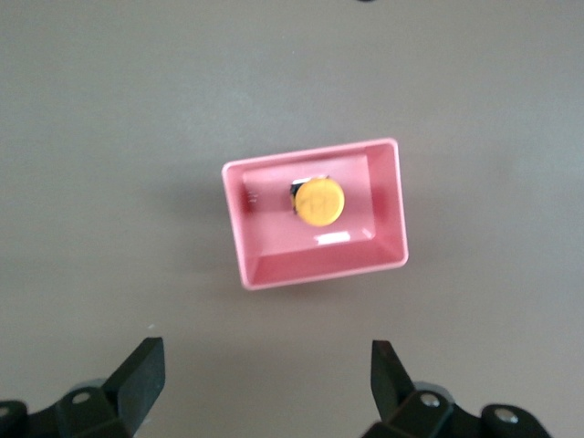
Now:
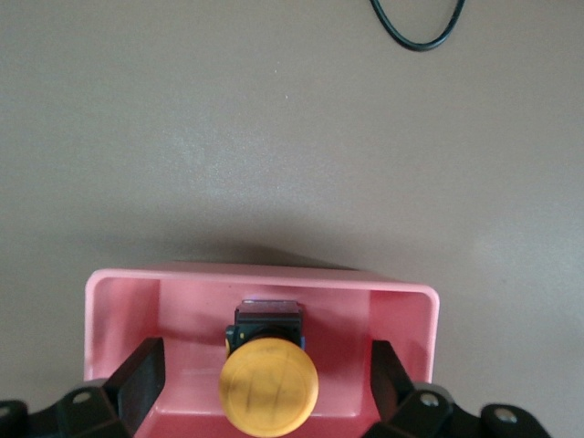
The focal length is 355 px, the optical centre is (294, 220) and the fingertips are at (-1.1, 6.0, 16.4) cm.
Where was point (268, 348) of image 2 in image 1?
[315, 181]
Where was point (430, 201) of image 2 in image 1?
[394, 98]
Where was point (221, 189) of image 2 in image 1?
[265, 119]
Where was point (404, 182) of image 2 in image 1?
[376, 90]
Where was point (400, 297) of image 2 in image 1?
[379, 157]
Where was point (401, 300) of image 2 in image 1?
[380, 158]
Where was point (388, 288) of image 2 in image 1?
[368, 144]
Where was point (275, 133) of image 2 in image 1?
[291, 76]
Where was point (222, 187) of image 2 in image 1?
[266, 118]
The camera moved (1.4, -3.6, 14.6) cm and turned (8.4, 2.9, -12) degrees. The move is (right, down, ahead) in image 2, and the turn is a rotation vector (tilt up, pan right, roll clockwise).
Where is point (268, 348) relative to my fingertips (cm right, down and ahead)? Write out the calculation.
In image 1: (315, 181)
Lens distortion: small
With the camera's turn undone = (315, 181) rotated by (-8.4, -2.9, 12) degrees = (299, 236)
Shift in y = 236 - 348 = -112 px
Pixels from centre = 236 - 220 = 16 px
Depth = (focal length · move down - pixels from centre · move ahead) / shift = (355 · (-3.6) - 16 · 14.6) / (-112) = (-1278 - 233.6) / (-112) = -1511.6 / (-112) = 13.5 cm
Right of the camera = (x - centre x) · depth / focal length = (268 - 294) · 13.5 / 355 = -1.0 cm
Down from the camera = (y - centre y) · depth / focal length = (348 - 220) · 13.5 / 355 = 4.9 cm
From the fingertips = (right, down, depth) - fingertips = (-1.0, 4.9, 13.5) - (-1.1, 6.0, 16.4) = (0.1, -1.1, -2.9) cm
If I closed now, would that point be between the fingertips? maybe
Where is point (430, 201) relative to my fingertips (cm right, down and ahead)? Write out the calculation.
In image 1: (394, 98)
Lens distortion: small
With the camera's turn undone = (394, 98) rotated by (-8.4, -2.9, 12) degrees = (389, 175)
Shift in x = 389 - 430 = -41 px
Pixels from centre = 389 - 294 = 95 px
Depth = (focal length · move right - pixels from centre · move ahead) / shift = (355 · 1.4 - 95 · 14.6) / (-41) = (497 - 1387) / (-41) = -890 / (-41) = 21.7 cm
Right of the camera = (x - centre x) · depth / focal length = (430 - 294) · 21.7 / 355 = 8.3 cm
Down from the camera = (y - centre y) · depth / focal length = (201 - 220) · 21.7 / 355 = -1.2 cm
From the fingertips = (right, down, depth) - fingertips = (8.3, -1.2, 21.7) - (-1.1, 6.0, 16.4) = (9.4, -7.2, 5.3) cm
If I closed now, would that point be between the fingertips? no
